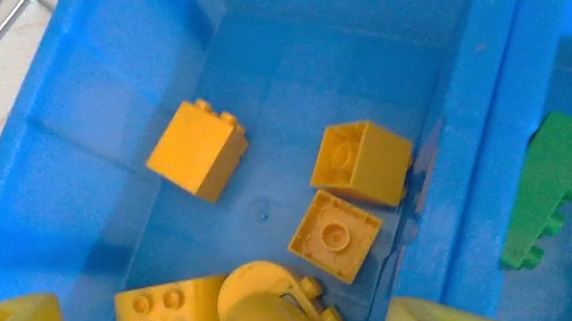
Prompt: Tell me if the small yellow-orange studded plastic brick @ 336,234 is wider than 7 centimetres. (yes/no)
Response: no

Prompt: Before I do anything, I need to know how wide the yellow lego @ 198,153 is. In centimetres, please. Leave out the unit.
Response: 4.2

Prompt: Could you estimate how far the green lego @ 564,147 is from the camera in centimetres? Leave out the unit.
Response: 18.4

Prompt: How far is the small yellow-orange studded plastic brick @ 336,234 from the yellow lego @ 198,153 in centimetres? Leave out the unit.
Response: 7.5

